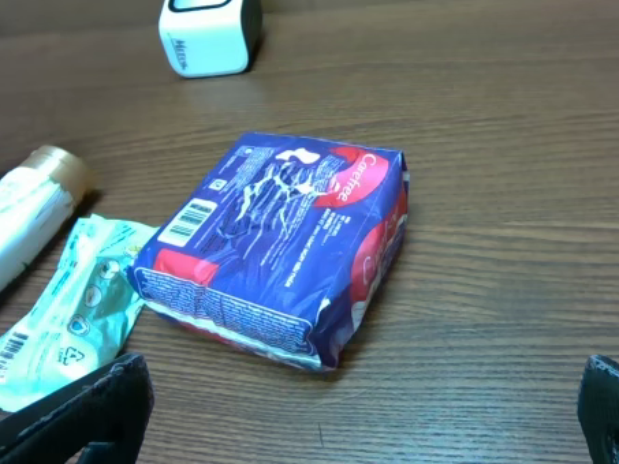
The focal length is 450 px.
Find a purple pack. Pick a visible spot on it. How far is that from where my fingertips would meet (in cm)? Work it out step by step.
Where the fingertips would meet: pixel (361, 379), depth ≈ 9.5 cm
Purple pack: pixel (261, 266), depth ≈ 21.5 cm
Forward = object depth − fingertip depth = 21.5 − 9.5 = 12.0 cm
Right of the fingertips ≈ -4.9 cm
Down from the fingertips ≈ -1.0 cm
Distance = √(forward² + right² + down²) = √(12.0² + (-4.9)² + (-1.0)²) = 13.0 cm
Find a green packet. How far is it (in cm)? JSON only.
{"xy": [67, 339], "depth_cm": 23.2}
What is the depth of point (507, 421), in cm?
20.6
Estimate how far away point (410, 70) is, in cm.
43.7
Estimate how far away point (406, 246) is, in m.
0.286
